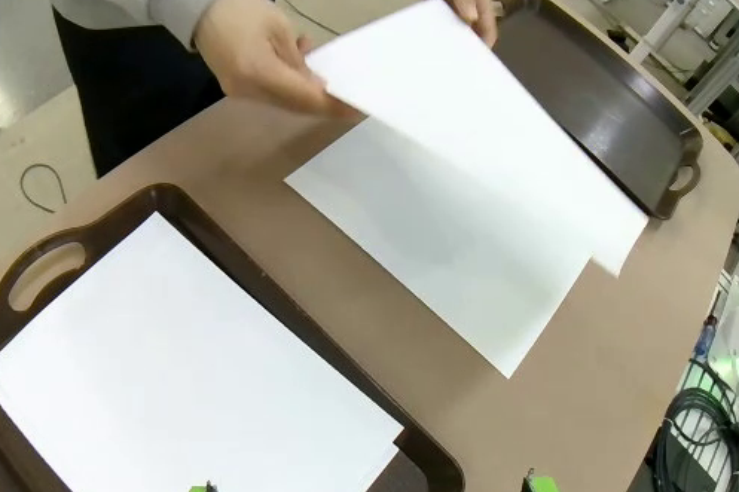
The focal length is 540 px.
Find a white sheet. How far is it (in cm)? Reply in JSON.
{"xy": [403, 204], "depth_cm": 54.5}
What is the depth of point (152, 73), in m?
0.637
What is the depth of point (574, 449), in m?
0.492
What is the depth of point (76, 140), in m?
1.476
